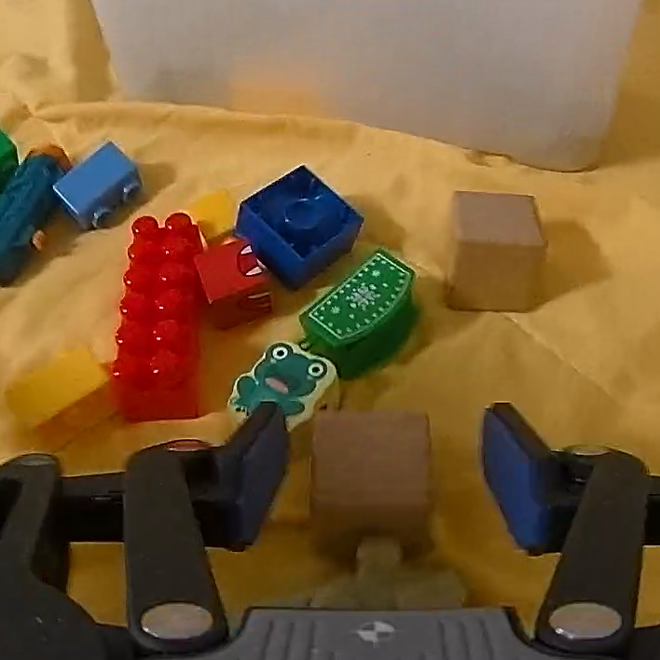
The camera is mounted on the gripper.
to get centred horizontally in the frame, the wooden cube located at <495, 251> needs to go left.
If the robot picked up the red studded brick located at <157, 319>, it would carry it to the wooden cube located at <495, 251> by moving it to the right in the frame.
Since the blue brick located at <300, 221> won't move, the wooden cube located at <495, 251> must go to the left in the image to meet it.
